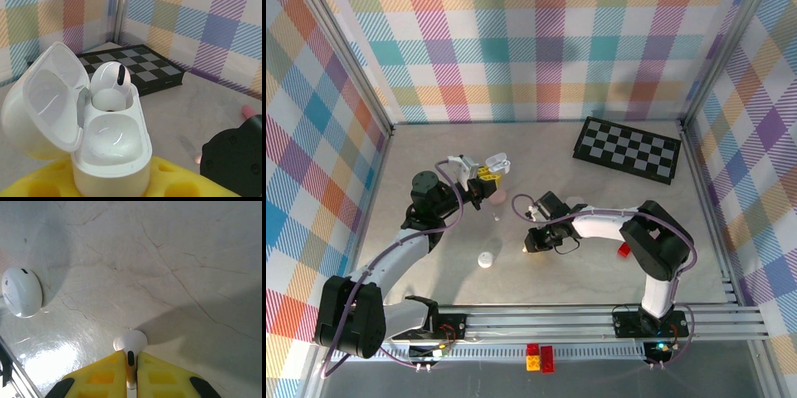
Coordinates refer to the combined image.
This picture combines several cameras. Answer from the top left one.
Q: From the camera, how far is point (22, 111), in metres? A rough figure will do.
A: 0.06
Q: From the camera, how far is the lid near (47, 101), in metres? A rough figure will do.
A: 0.07
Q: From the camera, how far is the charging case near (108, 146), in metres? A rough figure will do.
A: 0.07
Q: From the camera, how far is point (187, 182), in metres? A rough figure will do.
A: 0.08
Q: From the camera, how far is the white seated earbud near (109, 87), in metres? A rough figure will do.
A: 0.09
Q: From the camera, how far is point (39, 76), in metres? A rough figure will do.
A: 0.07
